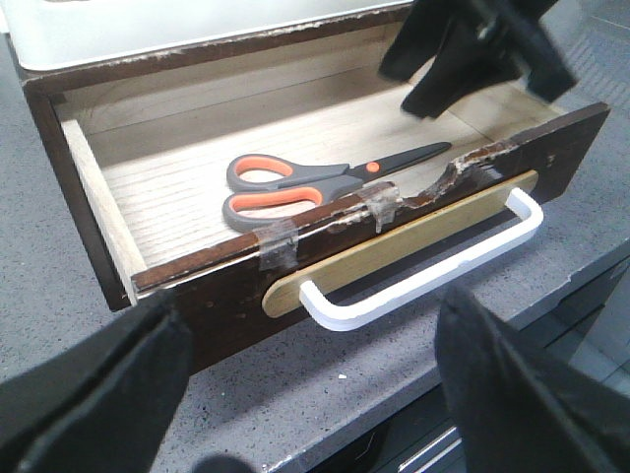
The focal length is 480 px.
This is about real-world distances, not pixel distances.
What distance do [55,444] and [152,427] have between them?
3.1 centimetres

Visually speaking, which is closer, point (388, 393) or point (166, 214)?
point (166, 214)

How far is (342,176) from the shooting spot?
1.152 ft

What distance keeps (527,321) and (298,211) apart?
0.243 metres

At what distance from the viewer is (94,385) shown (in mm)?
75

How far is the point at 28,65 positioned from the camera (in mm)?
278

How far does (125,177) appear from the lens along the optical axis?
0.354m

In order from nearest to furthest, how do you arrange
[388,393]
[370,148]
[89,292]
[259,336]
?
[259,336] < [388,393] < [370,148] < [89,292]

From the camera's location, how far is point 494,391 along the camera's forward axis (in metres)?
0.087

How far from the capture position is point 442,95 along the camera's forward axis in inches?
12.19

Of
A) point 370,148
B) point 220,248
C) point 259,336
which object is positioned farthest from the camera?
point 370,148

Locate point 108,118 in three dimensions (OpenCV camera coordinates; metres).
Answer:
(-0.163, -0.075, 0.382)

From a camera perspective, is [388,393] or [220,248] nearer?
[220,248]

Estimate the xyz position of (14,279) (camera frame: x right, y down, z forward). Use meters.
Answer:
(-0.268, 0.058, 0.433)

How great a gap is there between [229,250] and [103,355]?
13.0cm

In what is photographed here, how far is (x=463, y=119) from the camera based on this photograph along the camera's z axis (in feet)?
1.380

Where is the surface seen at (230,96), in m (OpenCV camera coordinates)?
(-0.075, -0.105, 0.429)

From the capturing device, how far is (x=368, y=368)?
1.219 feet

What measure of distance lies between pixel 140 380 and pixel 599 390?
75 millimetres

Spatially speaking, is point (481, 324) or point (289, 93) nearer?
point (481, 324)

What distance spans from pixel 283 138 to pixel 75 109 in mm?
159

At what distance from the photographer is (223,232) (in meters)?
0.318

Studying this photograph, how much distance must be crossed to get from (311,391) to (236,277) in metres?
0.176
